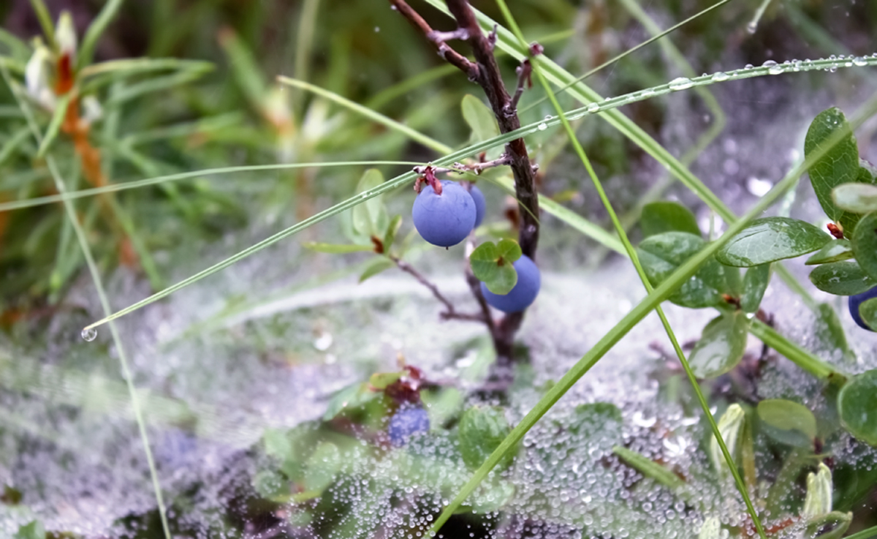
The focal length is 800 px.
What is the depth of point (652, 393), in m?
0.13
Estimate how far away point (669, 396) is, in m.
0.13
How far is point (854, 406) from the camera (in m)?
0.10
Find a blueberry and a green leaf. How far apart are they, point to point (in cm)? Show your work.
Blueberry: pixel (443, 214), depth ≈ 9.5 cm
Green leaf: pixel (833, 163), depth ≈ 9.8 cm
Difference in the image plane ≈ 4.8 cm
Depth difference = 9.8 − 9.5 = 0.3 cm
Straight-line distance = √(difference in the image plane² + depth difference²) = √(4.8² + 0.3²) = 4.8 cm
